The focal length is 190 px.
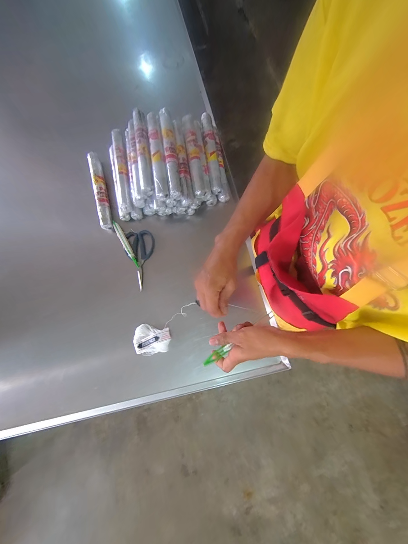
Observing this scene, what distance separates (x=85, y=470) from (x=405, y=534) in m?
1.932

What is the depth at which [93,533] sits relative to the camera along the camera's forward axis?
106.4cm

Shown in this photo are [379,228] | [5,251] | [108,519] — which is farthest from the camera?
[108,519]

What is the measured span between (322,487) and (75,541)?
1.418 m

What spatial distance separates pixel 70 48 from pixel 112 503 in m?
2.008

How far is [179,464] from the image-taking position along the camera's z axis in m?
1.179

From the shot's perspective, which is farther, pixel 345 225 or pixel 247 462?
pixel 247 462

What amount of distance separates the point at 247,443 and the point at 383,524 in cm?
92.4

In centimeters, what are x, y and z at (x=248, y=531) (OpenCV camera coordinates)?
(25.2, 147.8, 110.0)

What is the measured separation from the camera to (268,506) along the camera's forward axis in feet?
3.677

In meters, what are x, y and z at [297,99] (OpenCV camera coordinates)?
(0.126, -0.233, 0.262)

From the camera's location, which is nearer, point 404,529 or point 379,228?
point 379,228

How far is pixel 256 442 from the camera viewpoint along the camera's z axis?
120.5 centimetres

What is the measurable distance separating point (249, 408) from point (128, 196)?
4.512 ft

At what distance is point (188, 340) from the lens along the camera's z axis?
1.855 ft

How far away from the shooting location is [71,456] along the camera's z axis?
1.142 m

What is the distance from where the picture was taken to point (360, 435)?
114.6cm

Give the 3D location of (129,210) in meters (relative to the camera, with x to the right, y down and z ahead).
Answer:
(-0.230, -0.189, 0.599)

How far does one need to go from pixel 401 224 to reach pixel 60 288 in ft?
2.601

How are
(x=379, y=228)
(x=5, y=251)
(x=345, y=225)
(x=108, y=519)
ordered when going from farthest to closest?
(x=108, y=519) → (x=5, y=251) → (x=345, y=225) → (x=379, y=228)

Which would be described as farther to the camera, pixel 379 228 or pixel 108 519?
pixel 108 519

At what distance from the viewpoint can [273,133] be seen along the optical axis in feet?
1.094

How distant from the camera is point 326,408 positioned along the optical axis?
1205mm
